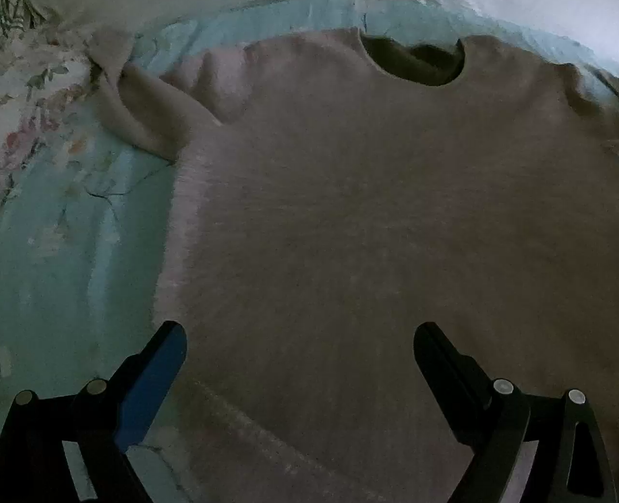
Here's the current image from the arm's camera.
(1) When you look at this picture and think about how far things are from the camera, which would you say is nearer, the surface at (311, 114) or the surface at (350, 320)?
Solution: The surface at (350, 320)
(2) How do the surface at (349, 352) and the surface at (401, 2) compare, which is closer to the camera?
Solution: The surface at (349, 352)
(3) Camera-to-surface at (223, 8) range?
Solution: 37.3cm
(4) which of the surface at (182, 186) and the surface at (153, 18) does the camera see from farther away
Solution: The surface at (153, 18)
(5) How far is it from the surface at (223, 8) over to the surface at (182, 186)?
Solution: 40.3cm
